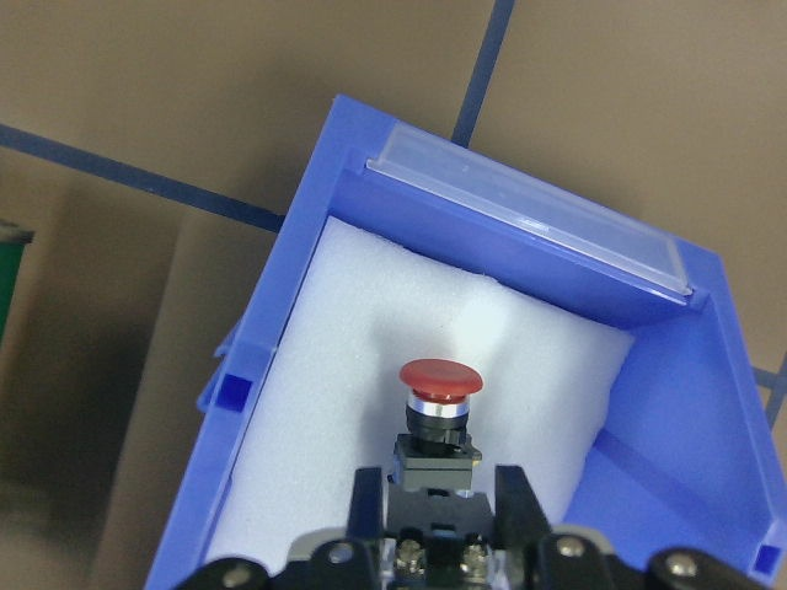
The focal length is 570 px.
Tip to tip, the red-capped button measures about 36 mm.
The distance between the lens and the red-capped button is 254 mm.
